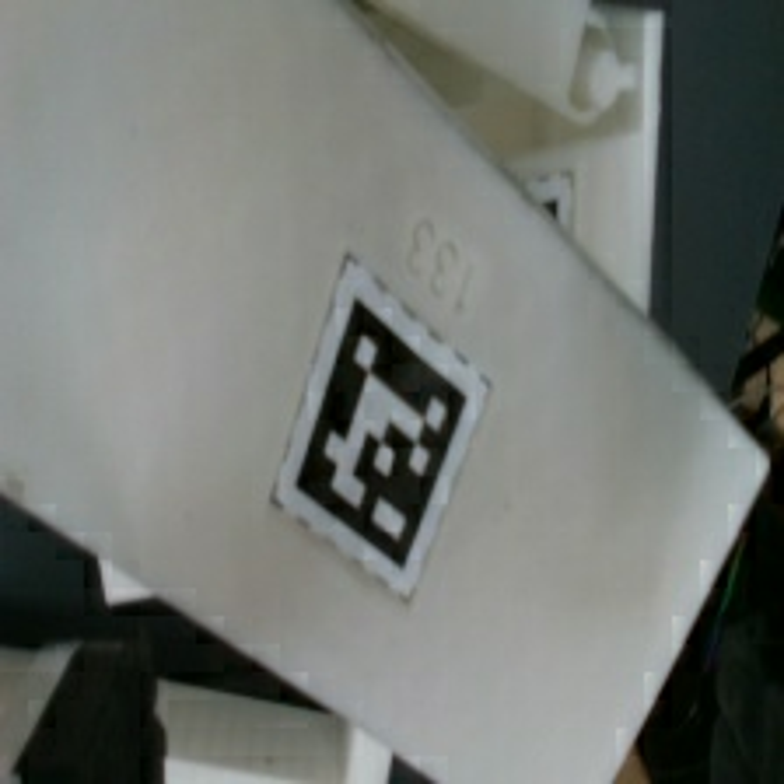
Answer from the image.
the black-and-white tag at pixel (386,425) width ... 2.5 cm
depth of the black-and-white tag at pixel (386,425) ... 8.5 cm
